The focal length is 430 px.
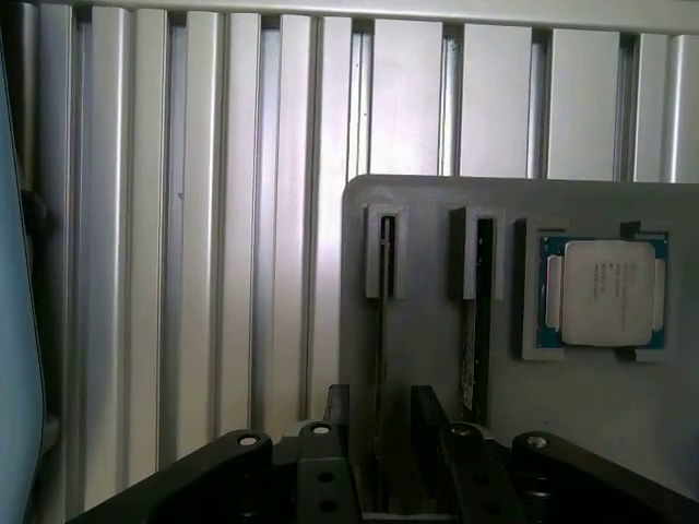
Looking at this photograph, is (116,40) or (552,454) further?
(116,40)

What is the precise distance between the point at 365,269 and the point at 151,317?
3.83 inches

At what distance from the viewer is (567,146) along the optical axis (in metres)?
0.190

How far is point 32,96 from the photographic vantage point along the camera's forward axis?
0.601 ft

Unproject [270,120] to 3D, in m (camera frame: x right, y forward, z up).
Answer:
(-0.035, 0.189, 0.065)

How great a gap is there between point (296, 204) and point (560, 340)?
0.406ft

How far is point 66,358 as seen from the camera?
18.5cm

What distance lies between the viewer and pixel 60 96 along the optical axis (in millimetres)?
183

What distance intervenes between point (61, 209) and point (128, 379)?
7.9 cm

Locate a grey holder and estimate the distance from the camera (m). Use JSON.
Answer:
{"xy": [437, 218], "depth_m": 0.183}

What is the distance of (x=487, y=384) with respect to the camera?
0.159m

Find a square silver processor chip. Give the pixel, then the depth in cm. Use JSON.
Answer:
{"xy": [608, 290], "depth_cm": 17.1}

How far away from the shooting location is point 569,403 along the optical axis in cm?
18.5

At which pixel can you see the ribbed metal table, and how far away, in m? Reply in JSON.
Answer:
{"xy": [220, 218], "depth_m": 0.188}

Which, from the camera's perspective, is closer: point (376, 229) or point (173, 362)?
point (376, 229)

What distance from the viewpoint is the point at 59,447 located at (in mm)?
185

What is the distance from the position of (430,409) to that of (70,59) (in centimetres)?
20.4

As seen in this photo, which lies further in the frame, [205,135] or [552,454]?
[205,135]

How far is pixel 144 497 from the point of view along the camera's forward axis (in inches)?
3.13

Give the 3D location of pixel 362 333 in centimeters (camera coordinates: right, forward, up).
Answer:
(0.6, 18.4, -2.8)
